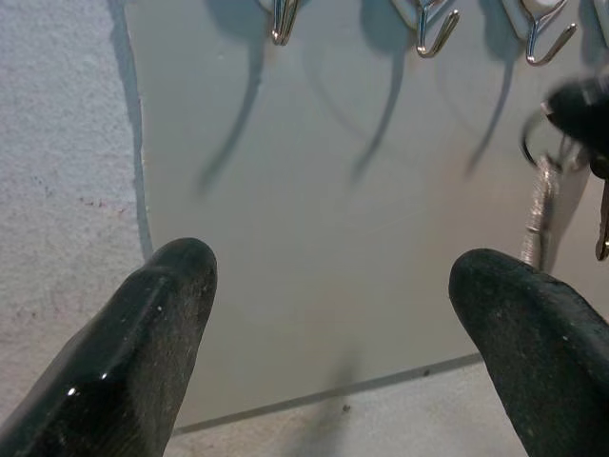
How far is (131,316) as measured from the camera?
64mm

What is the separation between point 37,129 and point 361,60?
0.12 meters

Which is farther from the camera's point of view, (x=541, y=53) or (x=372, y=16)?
(x=541, y=53)

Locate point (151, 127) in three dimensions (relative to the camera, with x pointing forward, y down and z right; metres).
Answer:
(0.139, -0.036, -0.056)

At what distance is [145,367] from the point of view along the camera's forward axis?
6.1cm

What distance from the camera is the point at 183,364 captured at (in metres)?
0.08

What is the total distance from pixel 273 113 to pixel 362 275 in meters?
0.09

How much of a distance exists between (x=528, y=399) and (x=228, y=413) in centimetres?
15.2

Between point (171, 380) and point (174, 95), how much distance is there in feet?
0.34

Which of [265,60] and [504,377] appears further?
[265,60]

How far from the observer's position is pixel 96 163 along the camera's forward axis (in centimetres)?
13.7

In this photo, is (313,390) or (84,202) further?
(313,390)

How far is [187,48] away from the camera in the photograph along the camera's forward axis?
0.443ft

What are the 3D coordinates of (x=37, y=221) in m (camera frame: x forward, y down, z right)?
(0.136, -0.002, -0.095)

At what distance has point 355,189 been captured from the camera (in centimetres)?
17.4

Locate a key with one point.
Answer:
(540, 205)

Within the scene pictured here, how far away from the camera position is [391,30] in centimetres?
15.9

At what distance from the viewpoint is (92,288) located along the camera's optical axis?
149mm
